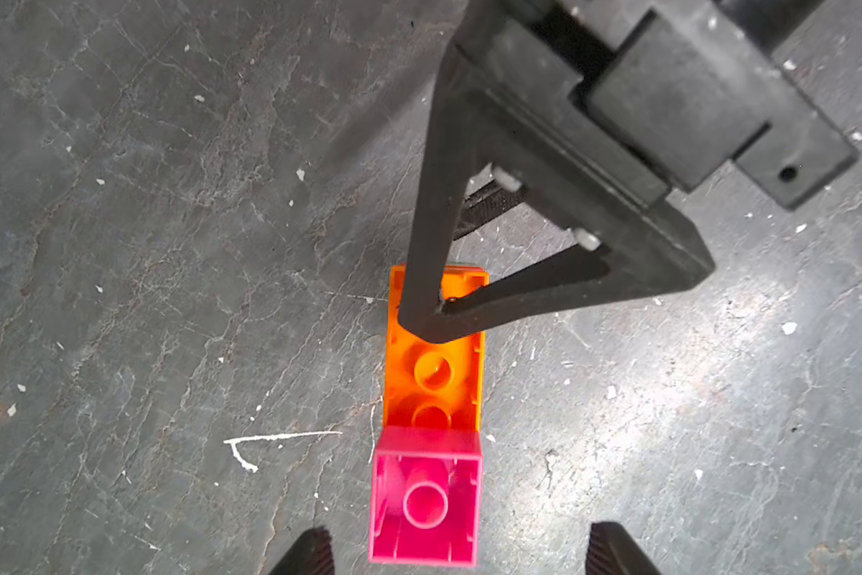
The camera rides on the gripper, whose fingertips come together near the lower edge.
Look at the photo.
Determine whether the gripper is lined up with the square pink brick seen at (424, 502) to a tolerance of 2 inches.
Options: No | Yes
Answer: Yes
Give the horizontal offset in the image from the fingertips to the long orange brick seen at (433, 367).
Answer: left 0.3 inches
Estimate the camera's range to the square pink brick seen at (424, 502).
Options: 8.9 inches | 5.5 inches
Answer: 5.5 inches
Is the long orange brick seen at (433, 367) beyond where the jaws end up after a 6 inches advance along their pointing direction?
Options: Yes | No
Answer: No
